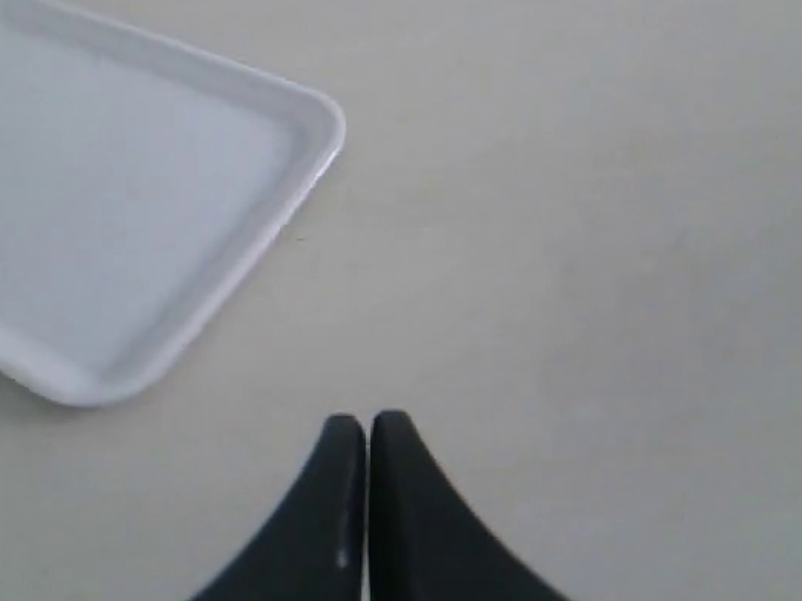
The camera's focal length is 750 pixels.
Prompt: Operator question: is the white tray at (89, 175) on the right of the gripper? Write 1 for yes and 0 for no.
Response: 0

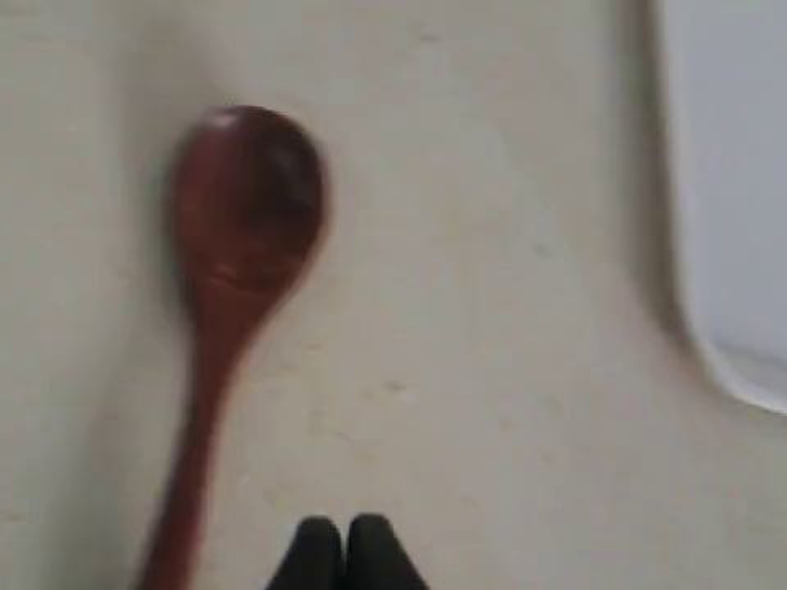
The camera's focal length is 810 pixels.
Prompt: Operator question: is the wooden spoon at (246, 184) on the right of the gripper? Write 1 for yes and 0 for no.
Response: 0

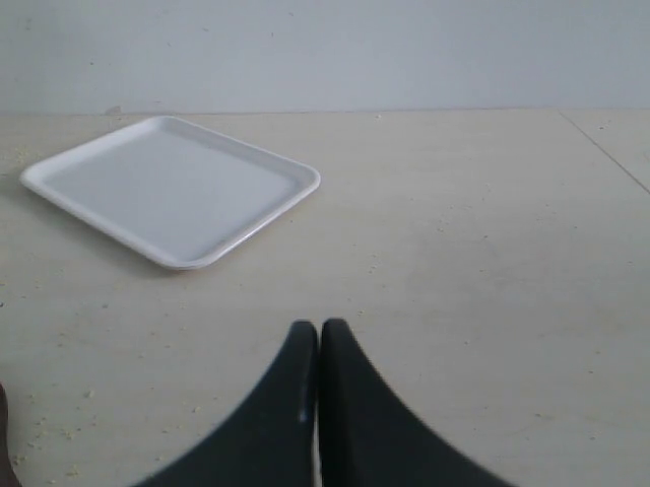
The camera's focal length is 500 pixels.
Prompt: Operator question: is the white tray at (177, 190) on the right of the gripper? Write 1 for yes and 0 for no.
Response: 0

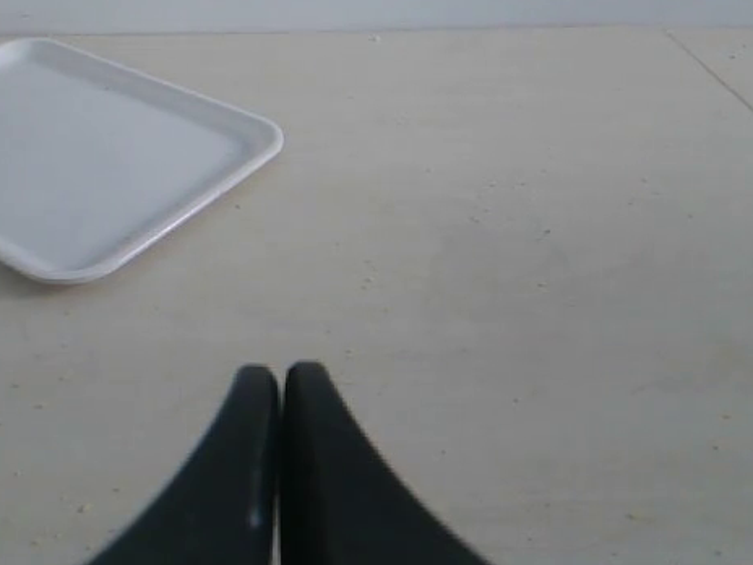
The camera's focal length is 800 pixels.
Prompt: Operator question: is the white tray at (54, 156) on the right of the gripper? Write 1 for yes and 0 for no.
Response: 0

